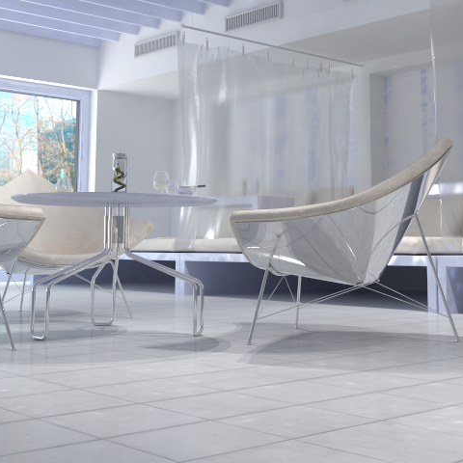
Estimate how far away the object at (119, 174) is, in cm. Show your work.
Endpoints: (119, 152), (119, 191)
Actual span ≈ 16.1 cm
Apparent span = 191 - 152 = 39 px
Focal length ≈ 860 px
Depth = focal length * actual span / apparent span = 860 * 16.1 / 39 = 355.0 cm
